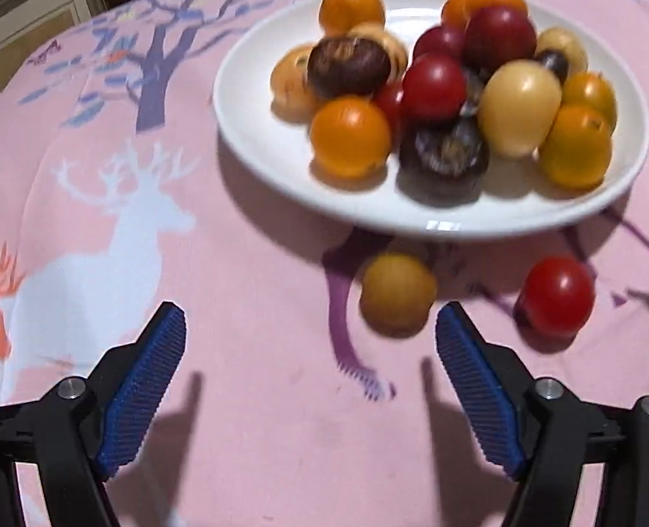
Operator: What's the camera depth reading for the point at (613, 14) in mm?
Robot: 274 millimetres
Operator: So how far away from us is the point at (369, 357) in this picture in mm?
Robot: 146 millimetres
Operator: For this image, determine the depth of the point at (285, 336). In mm, please.
Robot: 155 millimetres
Operator: What distance separates the point at (436, 203) from the camera in mm?
Robot: 171 millimetres
Operator: Work out how far the point at (497, 77) is from the camera's viewpoint. In mm, please.
Robot: 142 millimetres
Operator: Tell me the distance from the viewpoint to the point at (16, 232). In mm, please.
Robot: 199 millimetres
Operator: How far is the point at (550, 164) from where the picture was taken in mm?
Robot: 153 millimetres
